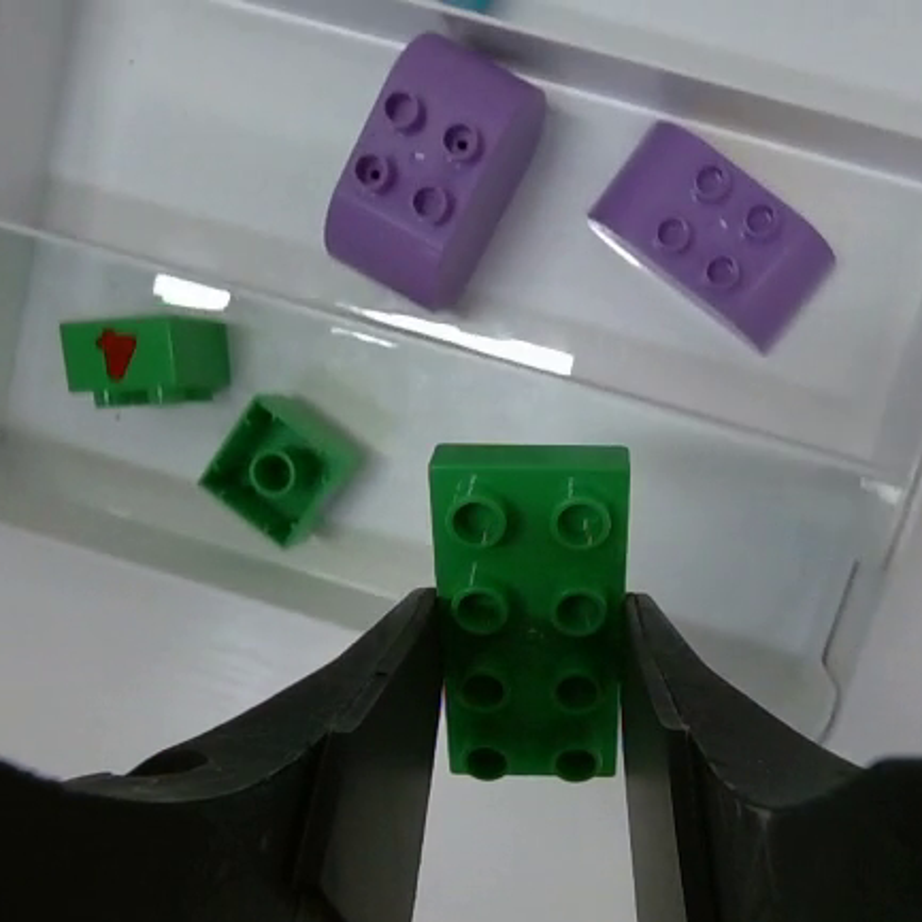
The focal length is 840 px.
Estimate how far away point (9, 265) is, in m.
0.244
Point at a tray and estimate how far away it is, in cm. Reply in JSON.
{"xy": [141, 147], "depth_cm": 24.5}
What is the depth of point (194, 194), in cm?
24.5
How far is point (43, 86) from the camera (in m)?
0.238
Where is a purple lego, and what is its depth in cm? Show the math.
Location: (443, 154)
Opposite edges: (379, 279), (488, 60)
Size in pixels = sqrt((488 - 379)**2 + (279 - 60)**2) = 245 px
True size ~ 5.9 cm
Distance from the camera = focal length * true size / size in pixels = 840 * 5.9 / 245 = 20.2 cm
